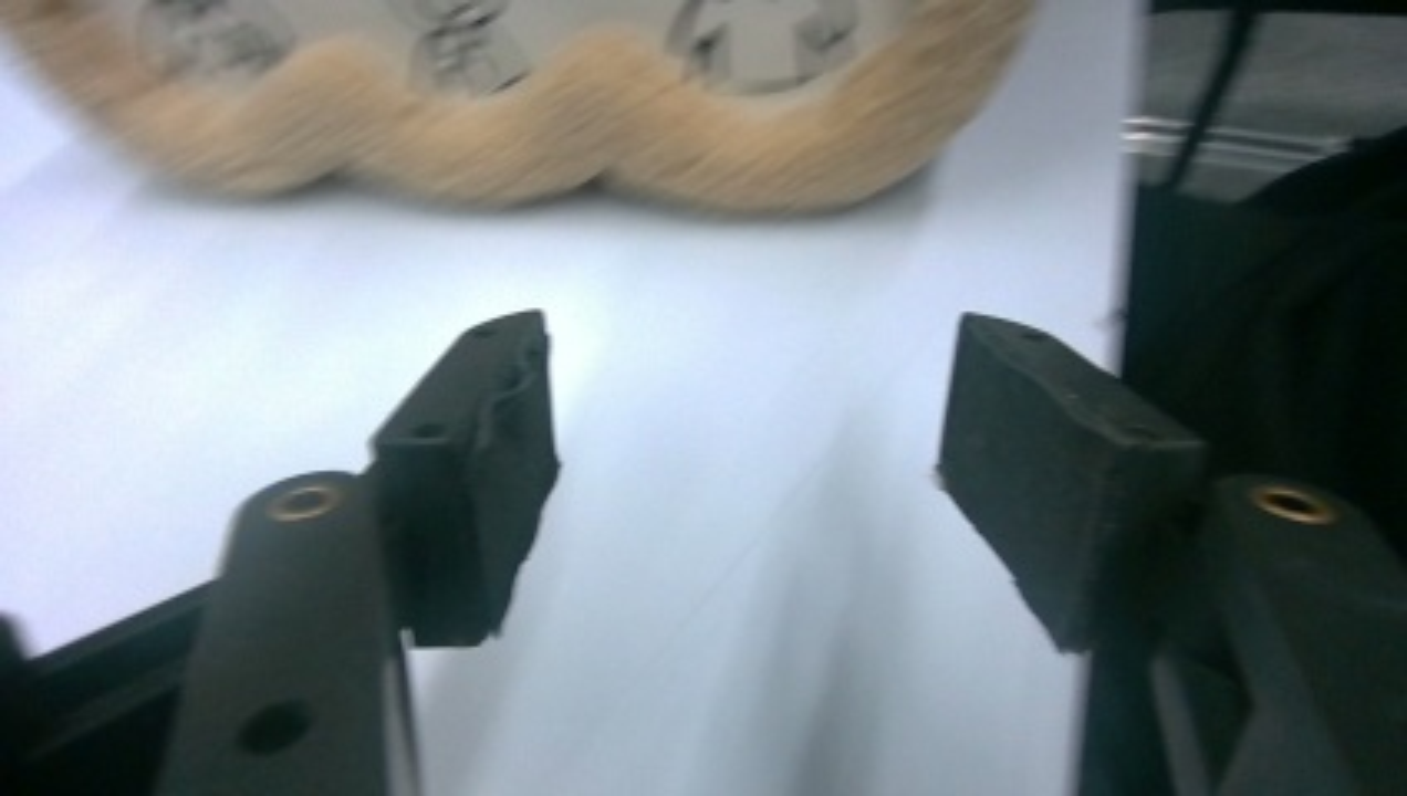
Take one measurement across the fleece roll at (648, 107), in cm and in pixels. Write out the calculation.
True span ≈ 26.3 cm
Opposite edges: (74, 107), (980, 107)
Span in the image = 980 − 74 = 906 px
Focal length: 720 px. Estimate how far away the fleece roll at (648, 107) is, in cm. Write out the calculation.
Depth = focal length × true span / span in the image = 720 × 26.3 / 906 = 20.9 cm
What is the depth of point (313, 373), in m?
0.196
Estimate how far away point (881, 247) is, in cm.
19.9
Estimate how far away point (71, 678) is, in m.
0.064
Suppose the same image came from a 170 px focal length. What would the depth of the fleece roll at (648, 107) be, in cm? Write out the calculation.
Depth = focal length × true span / span in the image = 170 × 26.3 / 906 = 4.9 cm
